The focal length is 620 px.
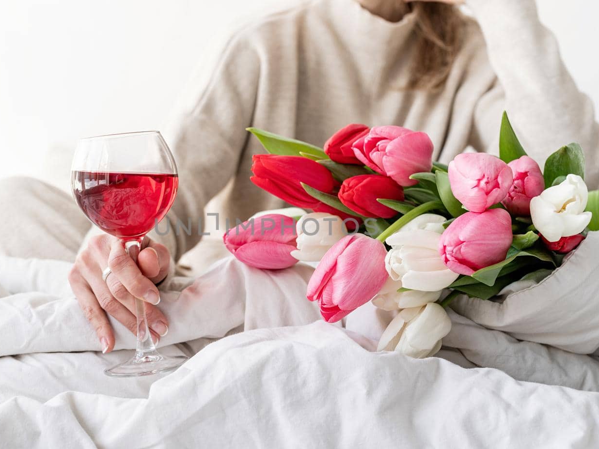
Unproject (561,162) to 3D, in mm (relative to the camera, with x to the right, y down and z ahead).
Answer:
(252, -60, 615)

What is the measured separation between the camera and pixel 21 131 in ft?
9.85

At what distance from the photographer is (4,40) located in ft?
9.67

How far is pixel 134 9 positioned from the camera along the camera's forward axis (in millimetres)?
2771

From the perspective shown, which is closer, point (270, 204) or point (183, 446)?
point (183, 446)

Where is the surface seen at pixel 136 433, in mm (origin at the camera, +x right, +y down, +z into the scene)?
(-117, 151, 442)

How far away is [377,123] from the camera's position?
5.63 ft

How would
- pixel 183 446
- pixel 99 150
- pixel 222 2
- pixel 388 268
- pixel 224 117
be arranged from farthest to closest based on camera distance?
pixel 222 2, pixel 224 117, pixel 99 150, pixel 388 268, pixel 183 446

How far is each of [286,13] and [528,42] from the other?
0.62 metres

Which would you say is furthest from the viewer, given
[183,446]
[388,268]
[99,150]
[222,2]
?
[222,2]

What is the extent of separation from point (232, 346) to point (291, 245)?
19 cm

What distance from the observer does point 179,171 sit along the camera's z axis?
134 centimetres

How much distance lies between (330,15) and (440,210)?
1.17m

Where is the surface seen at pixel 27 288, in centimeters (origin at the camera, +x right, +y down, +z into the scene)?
(-44, 11, 99)

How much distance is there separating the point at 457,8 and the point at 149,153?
4.52 ft

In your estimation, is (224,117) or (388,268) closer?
(388,268)

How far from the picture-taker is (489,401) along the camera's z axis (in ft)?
1.63

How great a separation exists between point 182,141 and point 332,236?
0.82 meters

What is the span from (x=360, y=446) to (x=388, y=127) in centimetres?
32

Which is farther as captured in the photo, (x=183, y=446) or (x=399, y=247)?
(x=399, y=247)

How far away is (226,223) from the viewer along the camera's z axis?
173 cm

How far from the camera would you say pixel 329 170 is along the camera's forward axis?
0.68 metres

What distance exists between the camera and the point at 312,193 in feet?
2.13
